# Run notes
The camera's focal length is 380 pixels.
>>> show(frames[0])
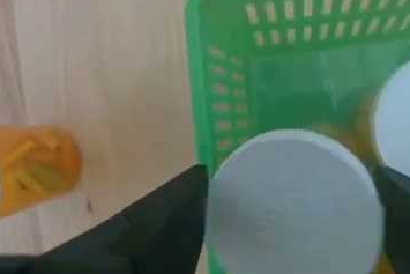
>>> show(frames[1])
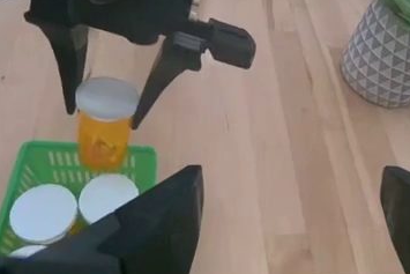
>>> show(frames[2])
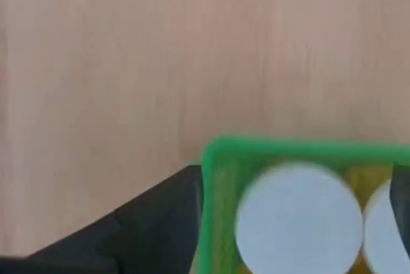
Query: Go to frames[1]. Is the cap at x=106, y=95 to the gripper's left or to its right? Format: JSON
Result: {"answer": "left"}
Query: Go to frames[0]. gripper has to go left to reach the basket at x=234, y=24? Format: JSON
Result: {"answer": true}
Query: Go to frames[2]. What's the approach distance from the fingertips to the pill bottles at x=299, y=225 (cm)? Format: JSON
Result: {"answer_cm": 1.2}
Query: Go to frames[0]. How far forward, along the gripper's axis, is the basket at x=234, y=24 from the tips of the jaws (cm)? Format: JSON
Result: {"answer_cm": 5.3}
